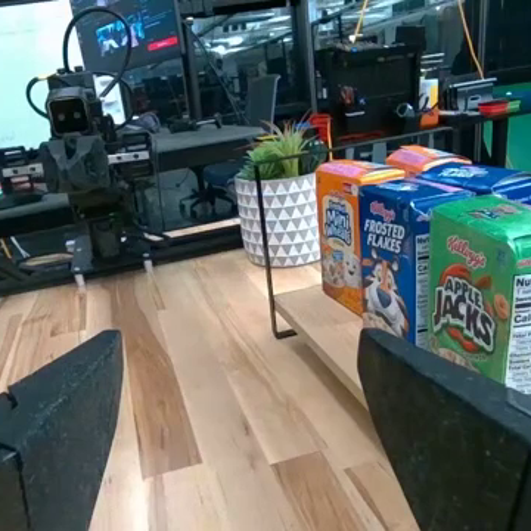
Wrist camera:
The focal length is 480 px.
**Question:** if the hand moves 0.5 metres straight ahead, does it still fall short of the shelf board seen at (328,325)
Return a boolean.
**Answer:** false

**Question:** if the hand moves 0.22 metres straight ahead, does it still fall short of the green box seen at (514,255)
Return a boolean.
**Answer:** false

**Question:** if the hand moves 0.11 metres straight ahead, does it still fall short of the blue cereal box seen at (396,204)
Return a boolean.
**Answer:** true

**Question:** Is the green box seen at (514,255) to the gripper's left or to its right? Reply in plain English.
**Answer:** Compared with the jaws, the green box seen at (514,255) is off to the right.

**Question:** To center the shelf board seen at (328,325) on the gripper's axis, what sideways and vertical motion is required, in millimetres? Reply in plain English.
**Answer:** The sideways and vertical offset from the gripper's axis to the shelf board seen at (328,325) is 100 millimetres right and 136 millimetres down.

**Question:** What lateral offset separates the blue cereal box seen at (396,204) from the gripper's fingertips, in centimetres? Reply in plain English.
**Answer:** The lateral move that lines the hand up with the blue cereal box seen at (396,204) is 11.4 centimetres right.

